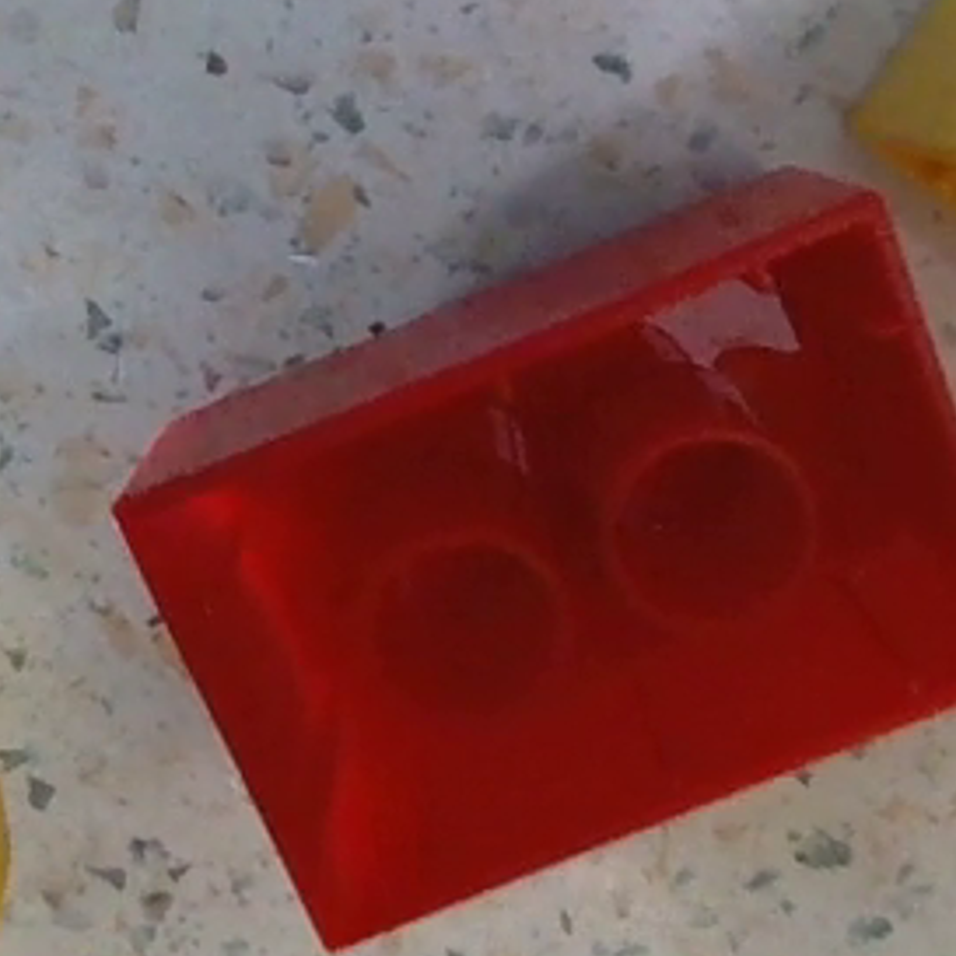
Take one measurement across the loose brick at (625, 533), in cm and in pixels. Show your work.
Physical size ~ 4.8 cm
Opposite edges: (205, 699), (951, 405)
Apparent size = sqrt((951 - 205)**2 + (699 - 405)**2) = 802 px
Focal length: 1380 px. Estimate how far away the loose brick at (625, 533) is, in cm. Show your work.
Depth = focal length * physical size / apparent size = 1380 * 4.8 / 802 = 8.3 cm
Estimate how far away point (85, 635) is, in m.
0.105
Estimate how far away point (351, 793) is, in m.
0.088
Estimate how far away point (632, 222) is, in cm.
10.1
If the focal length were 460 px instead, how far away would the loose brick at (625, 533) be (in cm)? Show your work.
Depth = focal length * physical size / apparent size = 460 * 4.8 / 802 = 2.8 cm
